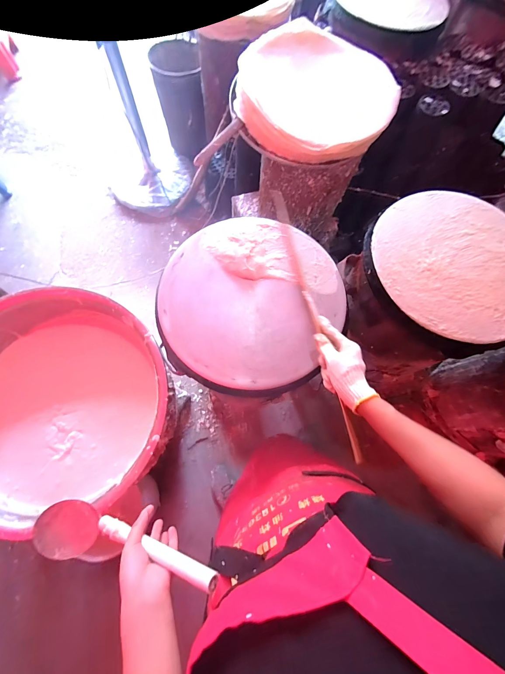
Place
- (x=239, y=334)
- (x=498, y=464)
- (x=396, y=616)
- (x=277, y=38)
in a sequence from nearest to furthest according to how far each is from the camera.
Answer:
(x=396, y=616) → (x=239, y=334) → (x=277, y=38) → (x=498, y=464)

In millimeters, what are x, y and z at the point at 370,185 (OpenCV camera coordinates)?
(512, -655, 1252)

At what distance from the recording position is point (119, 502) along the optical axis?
35.83 inches

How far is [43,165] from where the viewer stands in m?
1.710

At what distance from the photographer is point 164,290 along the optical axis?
23.13 inches

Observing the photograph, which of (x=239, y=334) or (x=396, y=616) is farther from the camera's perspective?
(x=239, y=334)

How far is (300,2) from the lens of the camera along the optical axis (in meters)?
1.828

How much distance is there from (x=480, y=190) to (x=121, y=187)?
5.782 ft

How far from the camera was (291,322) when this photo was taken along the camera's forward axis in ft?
1.851

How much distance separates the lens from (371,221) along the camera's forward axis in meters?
0.691

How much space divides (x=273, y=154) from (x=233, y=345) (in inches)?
19.46

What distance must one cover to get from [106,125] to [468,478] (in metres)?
2.340

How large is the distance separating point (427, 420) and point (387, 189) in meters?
0.948

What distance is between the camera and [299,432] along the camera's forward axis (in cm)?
131.6

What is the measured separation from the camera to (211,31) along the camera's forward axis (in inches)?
42.63

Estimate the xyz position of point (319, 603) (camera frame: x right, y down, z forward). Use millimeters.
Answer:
(46, 183, 199)

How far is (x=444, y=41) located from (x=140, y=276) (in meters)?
1.539

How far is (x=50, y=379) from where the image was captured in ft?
2.515

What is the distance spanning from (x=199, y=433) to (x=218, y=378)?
812mm

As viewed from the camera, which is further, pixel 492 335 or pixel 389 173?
pixel 389 173

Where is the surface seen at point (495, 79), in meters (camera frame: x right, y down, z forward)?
(0.821, -0.869, 0.978)

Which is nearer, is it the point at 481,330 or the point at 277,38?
the point at 481,330

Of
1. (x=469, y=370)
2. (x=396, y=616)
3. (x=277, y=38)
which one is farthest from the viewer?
(x=469, y=370)
